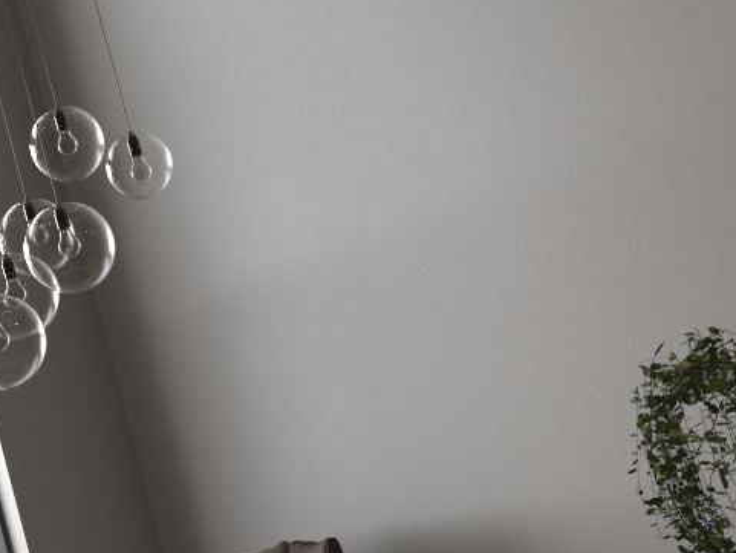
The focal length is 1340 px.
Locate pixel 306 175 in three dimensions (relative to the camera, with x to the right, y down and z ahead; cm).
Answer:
(-33, -52, 713)

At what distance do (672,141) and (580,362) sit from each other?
40.8 inches

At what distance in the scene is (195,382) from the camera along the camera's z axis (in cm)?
783

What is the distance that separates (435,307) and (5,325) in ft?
12.2

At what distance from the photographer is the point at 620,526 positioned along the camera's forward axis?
6.08 meters

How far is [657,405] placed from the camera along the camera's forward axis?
1.74 m

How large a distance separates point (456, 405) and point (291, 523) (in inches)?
54.4

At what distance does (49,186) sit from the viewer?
27.5 ft

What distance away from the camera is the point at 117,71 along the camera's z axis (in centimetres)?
805

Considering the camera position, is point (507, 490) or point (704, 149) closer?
point (704, 149)

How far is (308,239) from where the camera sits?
7.16m

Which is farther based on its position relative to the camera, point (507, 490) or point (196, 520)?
point (196, 520)

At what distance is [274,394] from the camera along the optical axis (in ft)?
24.3

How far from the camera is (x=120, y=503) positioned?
316 inches

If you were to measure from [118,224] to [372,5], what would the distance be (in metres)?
2.29

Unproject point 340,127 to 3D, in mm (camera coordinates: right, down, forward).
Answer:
(-148, -744, 6963)

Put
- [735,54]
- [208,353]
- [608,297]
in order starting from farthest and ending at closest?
[208,353] > [608,297] > [735,54]

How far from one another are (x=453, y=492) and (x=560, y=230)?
4.66 feet

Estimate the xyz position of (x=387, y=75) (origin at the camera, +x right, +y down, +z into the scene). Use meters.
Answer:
(0.09, -0.97, 6.74)

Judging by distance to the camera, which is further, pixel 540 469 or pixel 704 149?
pixel 540 469

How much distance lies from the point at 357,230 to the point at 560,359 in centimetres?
132

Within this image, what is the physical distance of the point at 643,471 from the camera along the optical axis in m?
6.00

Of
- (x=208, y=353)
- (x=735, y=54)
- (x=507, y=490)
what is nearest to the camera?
(x=735, y=54)
